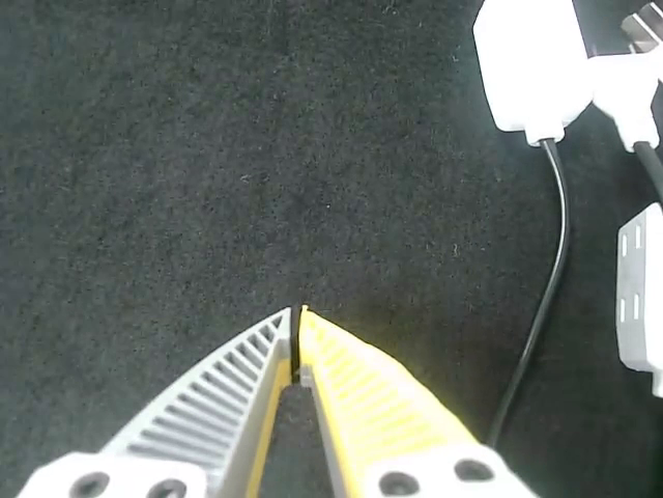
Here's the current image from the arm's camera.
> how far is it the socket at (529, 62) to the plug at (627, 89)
3.4 cm
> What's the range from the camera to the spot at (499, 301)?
16.2 cm
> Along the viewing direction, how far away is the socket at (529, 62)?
16.2 cm
